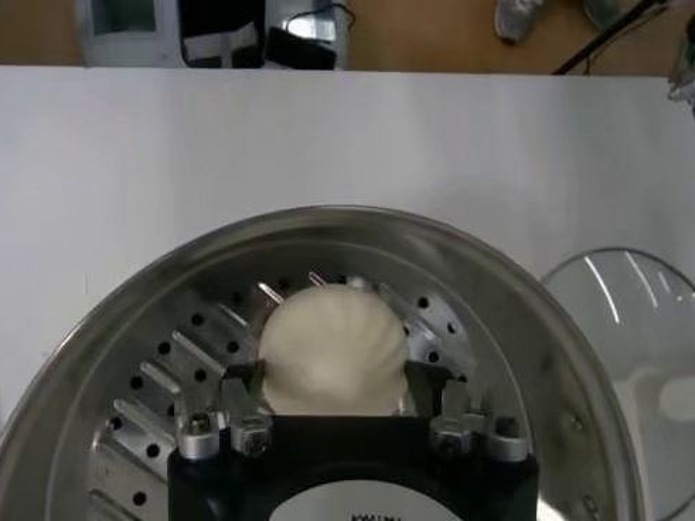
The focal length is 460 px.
Q: how far the surface at (x=53, y=133) from the surface at (x=541, y=237)
A: 18.8 in.
Q: What's the distance between the surface at (x=272, y=33) and the surface at (x=181, y=316)?
A: 35.2 in.
Q: In the actual world, the surface at (x=404, y=218) is how far from the surface at (x=211, y=65)?
A: 33.2 in.
Q: At what distance from the camera does the surface at (x=181, y=316) appear?
A: 9.7 in.
